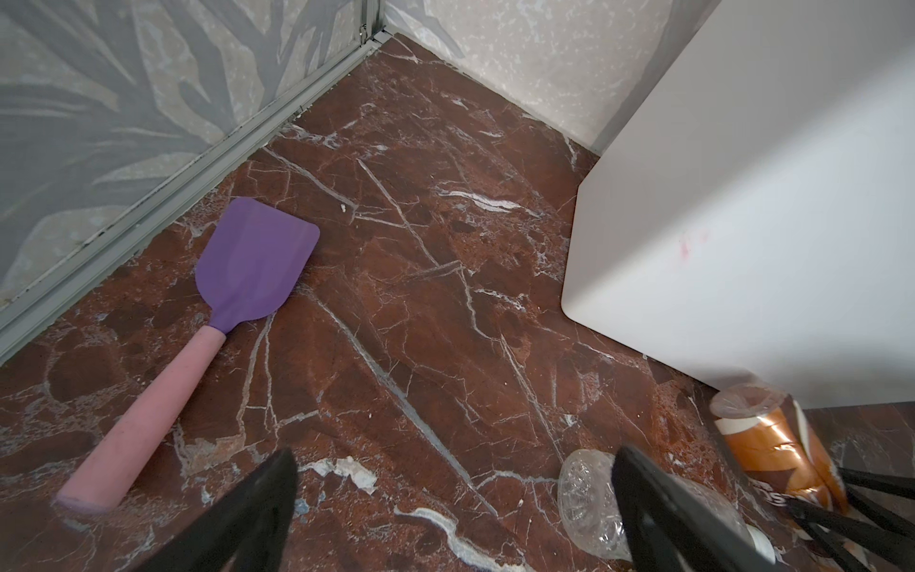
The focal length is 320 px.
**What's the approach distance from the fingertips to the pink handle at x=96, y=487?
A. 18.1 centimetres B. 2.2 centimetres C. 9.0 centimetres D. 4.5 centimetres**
D

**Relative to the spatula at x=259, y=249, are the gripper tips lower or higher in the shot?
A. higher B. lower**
B

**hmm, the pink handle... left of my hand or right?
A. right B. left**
B

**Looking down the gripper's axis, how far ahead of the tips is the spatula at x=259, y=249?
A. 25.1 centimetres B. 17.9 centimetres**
B

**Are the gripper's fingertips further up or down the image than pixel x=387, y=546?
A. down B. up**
B

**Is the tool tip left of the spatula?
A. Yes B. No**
B

